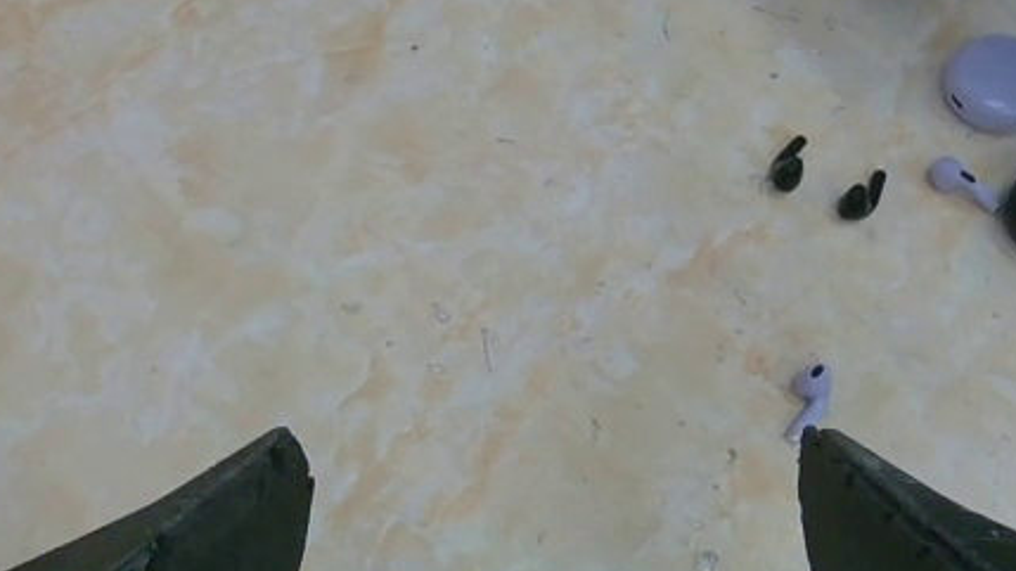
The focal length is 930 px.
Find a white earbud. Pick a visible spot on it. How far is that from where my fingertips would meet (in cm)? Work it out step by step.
Where the fingertips would meet: at (555, 455), depth ≈ 14.9 cm
White earbud: at (950, 178), depth ≈ 40.3 cm
Ahead = object depth - fingertip depth = 40.3 - 14.9 = 25.4 cm
Right of the fingertips ≈ 17.5 cm
Down from the fingertips ≈ -8.8 cm
Distance = √(ahead² + right² + down²) = √(25.4² + 17.5² + (-8.8)²) = 32.1 cm
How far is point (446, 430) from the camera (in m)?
0.36
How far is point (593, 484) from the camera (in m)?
0.35
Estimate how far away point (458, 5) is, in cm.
45.9
